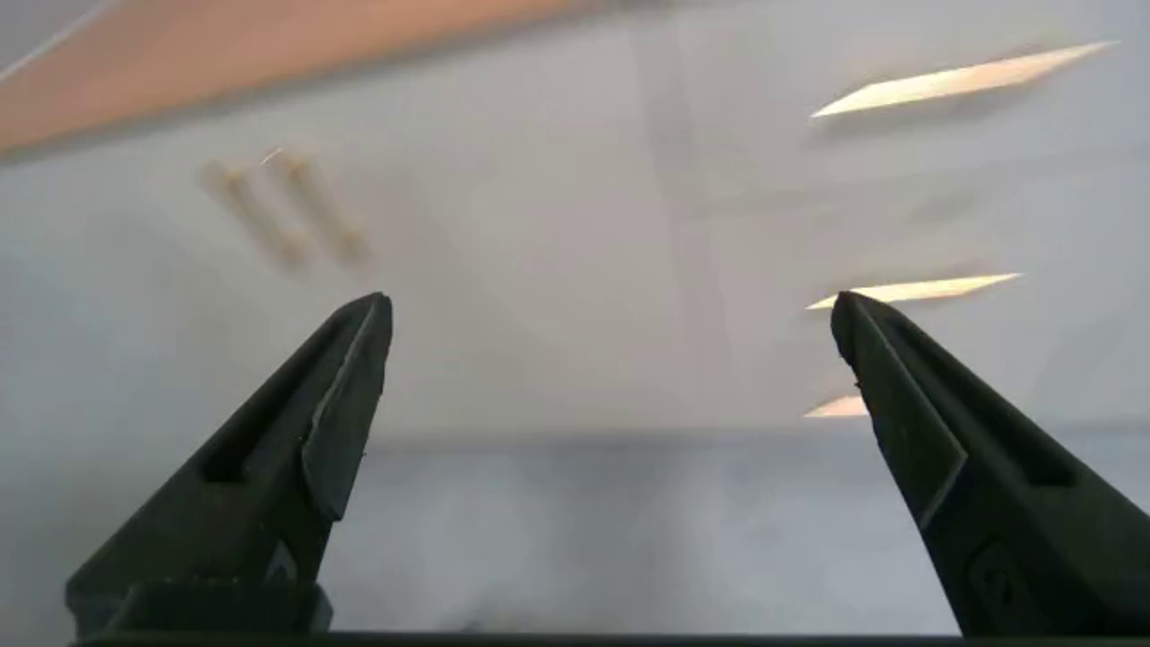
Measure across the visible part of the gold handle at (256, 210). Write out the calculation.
True size: about 13.3 cm
Opposite edges: (210, 164), (301, 255)
Size in the image = sqrt((301 - 210)^2 + (255 - 164)^2) = 129 px
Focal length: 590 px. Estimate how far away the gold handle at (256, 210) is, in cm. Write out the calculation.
Distance = focal length * true size / size in the image = 590 * 13.3 / 129 = 60.8 cm
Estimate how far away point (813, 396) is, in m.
0.794
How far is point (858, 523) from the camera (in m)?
0.879
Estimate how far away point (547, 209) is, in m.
0.595
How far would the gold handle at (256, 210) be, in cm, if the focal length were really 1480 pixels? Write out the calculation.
Distance = focal length * true size / size in the image = 1480 * 13.3 / 129 = 152.6 cm
